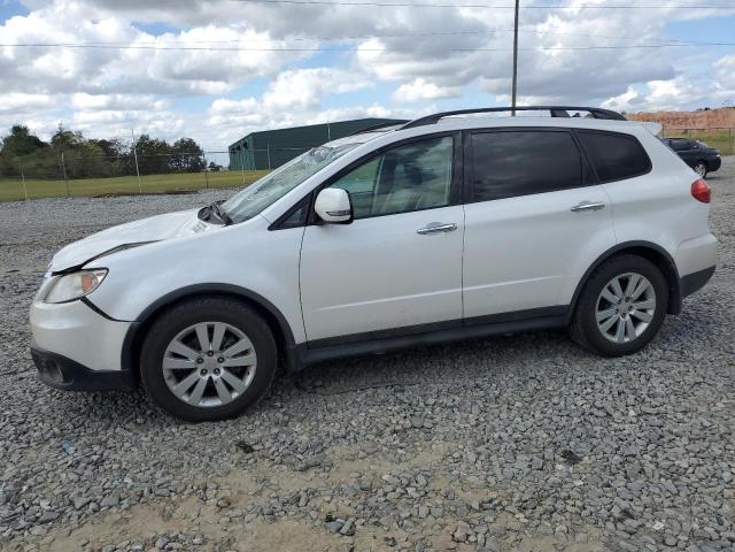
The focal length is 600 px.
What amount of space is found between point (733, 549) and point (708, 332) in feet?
9.30

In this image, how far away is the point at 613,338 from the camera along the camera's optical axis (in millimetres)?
4344

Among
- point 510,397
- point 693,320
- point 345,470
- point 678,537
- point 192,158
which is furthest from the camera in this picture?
point 192,158

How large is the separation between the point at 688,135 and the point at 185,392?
61755mm

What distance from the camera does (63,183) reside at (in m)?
28.9

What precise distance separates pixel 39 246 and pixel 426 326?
8.88 meters

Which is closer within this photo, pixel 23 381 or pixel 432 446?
pixel 432 446

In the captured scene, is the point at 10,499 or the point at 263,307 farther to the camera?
the point at 263,307

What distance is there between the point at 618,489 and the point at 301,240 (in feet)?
7.07

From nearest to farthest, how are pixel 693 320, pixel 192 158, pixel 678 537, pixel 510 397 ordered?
1. pixel 678 537
2. pixel 510 397
3. pixel 693 320
4. pixel 192 158

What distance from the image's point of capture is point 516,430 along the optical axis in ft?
11.3

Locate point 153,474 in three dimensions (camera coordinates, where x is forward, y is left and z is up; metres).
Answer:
(3.13, 1.12, -1.04)

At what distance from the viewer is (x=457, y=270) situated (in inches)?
154

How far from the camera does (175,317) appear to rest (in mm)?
3434

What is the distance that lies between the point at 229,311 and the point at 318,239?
0.68 metres

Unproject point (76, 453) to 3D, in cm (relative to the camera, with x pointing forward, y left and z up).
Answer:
(334, 162, -99)

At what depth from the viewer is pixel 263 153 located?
35438 millimetres

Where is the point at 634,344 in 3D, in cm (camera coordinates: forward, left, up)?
(439, -196, -50)

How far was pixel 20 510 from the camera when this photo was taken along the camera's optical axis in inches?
112

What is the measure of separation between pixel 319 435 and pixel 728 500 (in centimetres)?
207

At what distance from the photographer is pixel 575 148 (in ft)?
14.1

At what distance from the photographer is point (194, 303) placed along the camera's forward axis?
3486 millimetres

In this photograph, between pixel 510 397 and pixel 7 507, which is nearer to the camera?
pixel 7 507
